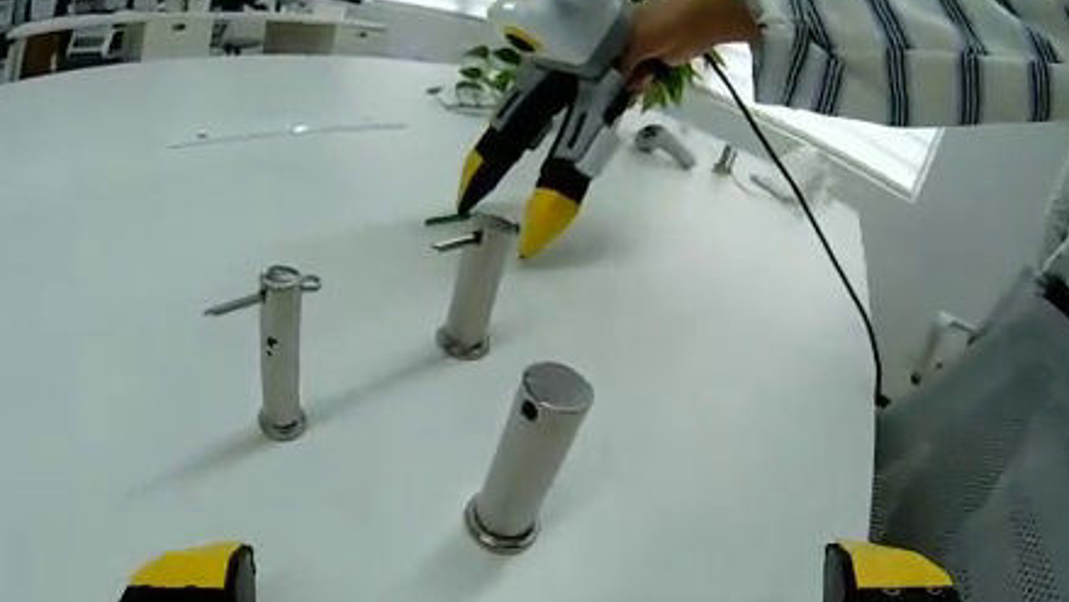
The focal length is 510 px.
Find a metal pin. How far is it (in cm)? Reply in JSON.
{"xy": [553, 400], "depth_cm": 13.1}
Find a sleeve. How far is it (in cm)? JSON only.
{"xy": [846, 25], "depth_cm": 24.0}
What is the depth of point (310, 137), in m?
0.460
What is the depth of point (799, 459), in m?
0.248
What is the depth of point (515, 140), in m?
0.356
